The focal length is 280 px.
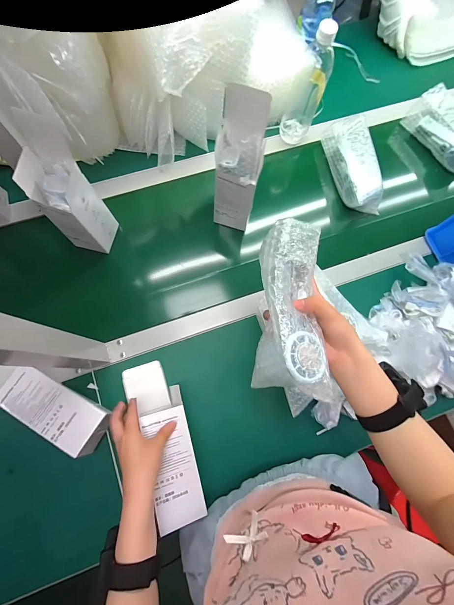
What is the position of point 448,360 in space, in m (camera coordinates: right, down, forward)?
(0.398, 0.105, 0.508)

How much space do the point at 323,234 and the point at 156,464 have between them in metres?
0.631

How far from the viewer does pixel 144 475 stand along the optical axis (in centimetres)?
36.4

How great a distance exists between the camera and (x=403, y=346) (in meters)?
0.499

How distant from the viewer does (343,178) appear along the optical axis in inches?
24.10

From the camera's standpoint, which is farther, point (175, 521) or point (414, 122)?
point (414, 122)

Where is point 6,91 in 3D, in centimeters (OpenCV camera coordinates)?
(-31.2, -29.8, 39.9)

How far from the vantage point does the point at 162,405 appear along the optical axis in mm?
505

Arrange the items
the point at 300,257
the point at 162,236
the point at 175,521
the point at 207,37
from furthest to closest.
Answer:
the point at 162,236 → the point at 207,37 → the point at 175,521 → the point at 300,257

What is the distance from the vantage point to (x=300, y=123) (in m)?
0.643

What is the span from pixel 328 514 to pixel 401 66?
1024mm

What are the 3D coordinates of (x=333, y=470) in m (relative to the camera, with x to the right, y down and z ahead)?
(0.161, 0.254, 0.427)

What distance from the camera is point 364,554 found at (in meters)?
0.209

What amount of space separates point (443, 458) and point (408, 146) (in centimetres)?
72.5

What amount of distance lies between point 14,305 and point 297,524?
2.851 feet

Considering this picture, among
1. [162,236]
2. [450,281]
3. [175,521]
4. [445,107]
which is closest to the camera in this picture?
[175,521]

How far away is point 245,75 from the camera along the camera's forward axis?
1.742 feet

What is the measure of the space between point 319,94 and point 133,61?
1.177 ft

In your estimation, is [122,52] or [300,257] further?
[122,52]

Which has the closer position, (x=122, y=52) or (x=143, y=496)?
(x=143, y=496)

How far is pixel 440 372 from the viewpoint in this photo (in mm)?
512

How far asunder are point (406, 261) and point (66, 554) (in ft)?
2.610

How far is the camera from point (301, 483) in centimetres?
37.5
